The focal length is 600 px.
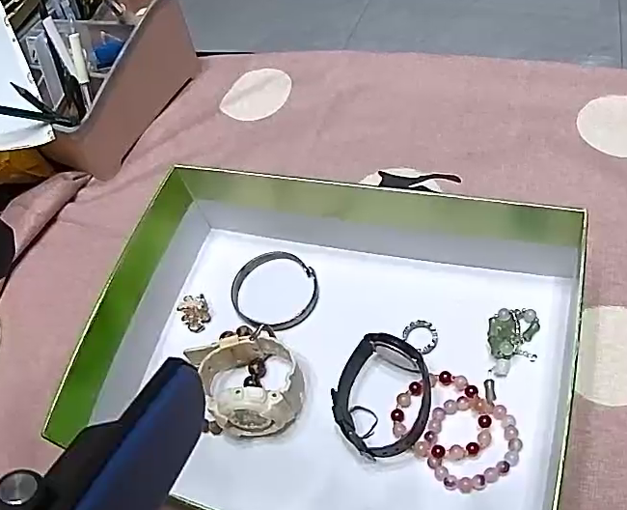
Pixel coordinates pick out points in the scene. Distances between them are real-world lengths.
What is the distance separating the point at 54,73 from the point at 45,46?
0.03 meters

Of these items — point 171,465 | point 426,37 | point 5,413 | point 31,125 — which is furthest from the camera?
point 426,37

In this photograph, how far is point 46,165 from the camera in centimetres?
54.7

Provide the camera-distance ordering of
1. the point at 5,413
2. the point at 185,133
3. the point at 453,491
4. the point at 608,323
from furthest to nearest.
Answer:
1. the point at 185,133
2. the point at 5,413
3. the point at 608,323
4. the point at 453,491

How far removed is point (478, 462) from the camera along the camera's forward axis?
31.4cm

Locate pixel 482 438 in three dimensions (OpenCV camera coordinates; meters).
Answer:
(0.092, 0.106, 0.319)

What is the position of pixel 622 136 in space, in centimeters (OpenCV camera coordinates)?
(24.2, -9.2, 41.7)

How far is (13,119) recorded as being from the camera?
467mm

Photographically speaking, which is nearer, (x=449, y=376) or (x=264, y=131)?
(x=449, y=376)

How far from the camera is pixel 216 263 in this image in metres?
0.44

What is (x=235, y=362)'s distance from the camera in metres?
0.38

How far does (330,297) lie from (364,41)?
1019 mm

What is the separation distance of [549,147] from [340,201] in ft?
0.60

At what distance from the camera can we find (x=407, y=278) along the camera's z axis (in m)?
0.39

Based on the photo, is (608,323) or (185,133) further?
(185,133)

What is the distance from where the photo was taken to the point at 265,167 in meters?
0.49

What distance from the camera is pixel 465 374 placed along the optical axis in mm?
346

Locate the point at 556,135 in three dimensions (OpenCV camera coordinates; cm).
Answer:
(19.0, -9.3, 43.4)

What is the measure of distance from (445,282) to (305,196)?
10.7 cm

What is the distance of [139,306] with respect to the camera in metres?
0.39

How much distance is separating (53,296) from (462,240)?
335 mm

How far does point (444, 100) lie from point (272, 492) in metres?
0.34

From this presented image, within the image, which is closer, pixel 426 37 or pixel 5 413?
pixel 5 413
